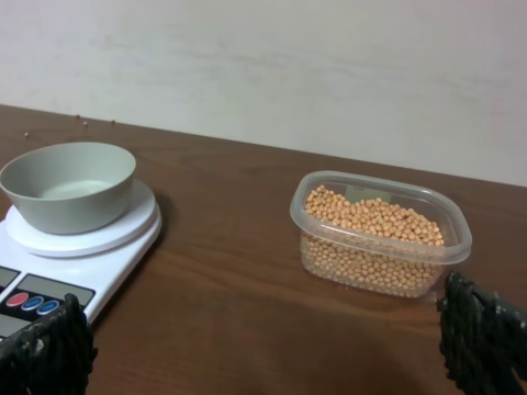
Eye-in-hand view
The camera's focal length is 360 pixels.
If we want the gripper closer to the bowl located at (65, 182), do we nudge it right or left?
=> left
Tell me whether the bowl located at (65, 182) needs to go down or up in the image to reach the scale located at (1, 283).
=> down
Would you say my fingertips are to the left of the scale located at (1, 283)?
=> no
